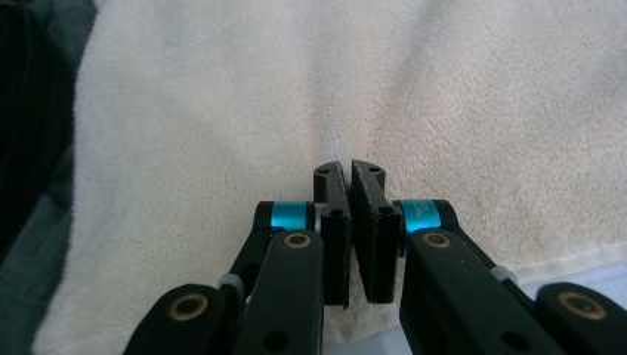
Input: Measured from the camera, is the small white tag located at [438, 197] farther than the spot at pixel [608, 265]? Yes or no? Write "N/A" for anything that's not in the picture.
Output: N/A
Input: Locate the towel with one point. Write "N/A" for anything that's not in the picture.
Output: [445, 111]
